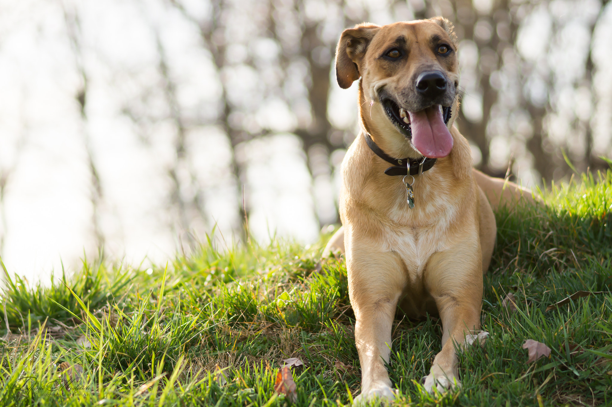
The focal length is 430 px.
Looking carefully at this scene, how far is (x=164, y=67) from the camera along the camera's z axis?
1376 cm

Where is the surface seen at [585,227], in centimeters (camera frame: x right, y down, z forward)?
(232, 20, 354)

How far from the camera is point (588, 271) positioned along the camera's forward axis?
2957 millimetres

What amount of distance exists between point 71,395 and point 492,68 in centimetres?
1356

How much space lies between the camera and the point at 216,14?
13.4 meters

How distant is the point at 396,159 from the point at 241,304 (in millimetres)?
1551

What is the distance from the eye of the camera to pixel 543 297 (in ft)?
9.25

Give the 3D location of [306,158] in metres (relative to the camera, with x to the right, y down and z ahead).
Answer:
(0.00, -1.47, 13.89)

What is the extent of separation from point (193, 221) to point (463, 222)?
493 inches

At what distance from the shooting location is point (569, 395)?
2.00 metres

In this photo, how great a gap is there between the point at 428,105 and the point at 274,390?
193 centimetres

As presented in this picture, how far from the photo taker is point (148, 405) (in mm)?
1961

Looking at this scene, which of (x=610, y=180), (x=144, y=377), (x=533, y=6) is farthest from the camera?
(x=533, y=6)

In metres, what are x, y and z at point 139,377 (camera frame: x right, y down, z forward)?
(-0.97, 1.01, 2.47)

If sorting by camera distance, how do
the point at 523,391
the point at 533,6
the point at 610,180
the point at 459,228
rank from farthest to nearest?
the point at 533,6, the point at 610,180, the point at 459,228, the point at 523,391

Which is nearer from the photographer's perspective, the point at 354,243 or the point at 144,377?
the point at 144,377

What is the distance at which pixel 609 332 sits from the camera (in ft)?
6.98

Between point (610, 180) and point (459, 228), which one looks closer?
point (459, 228)

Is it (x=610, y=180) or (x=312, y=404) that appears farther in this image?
(x=610, y=180)

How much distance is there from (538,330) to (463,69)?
11.8 meters

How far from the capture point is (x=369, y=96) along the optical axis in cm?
315

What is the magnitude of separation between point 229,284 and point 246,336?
1041 millimetres

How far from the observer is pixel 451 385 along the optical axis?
2.04 metres
